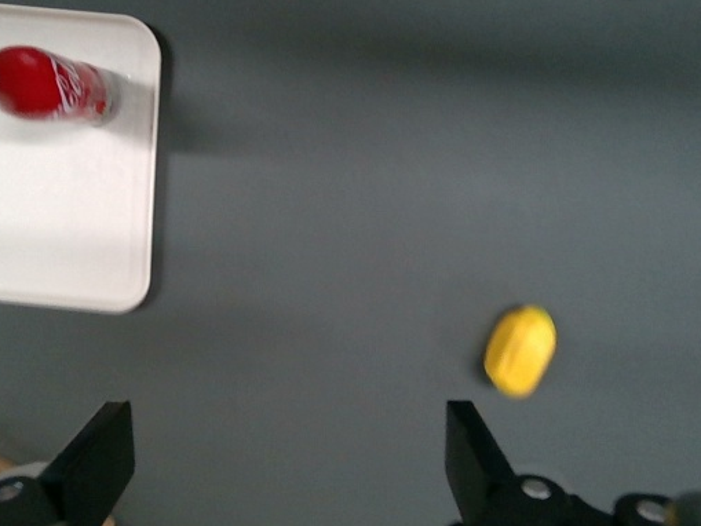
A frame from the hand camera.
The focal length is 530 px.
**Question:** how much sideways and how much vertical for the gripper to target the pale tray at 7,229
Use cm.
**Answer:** Left 28.0 cm, then up 1.0 cm

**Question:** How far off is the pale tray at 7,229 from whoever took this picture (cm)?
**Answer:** 49.2 cm

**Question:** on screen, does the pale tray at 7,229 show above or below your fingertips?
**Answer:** Above

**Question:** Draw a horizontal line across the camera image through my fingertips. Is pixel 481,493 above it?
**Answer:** No

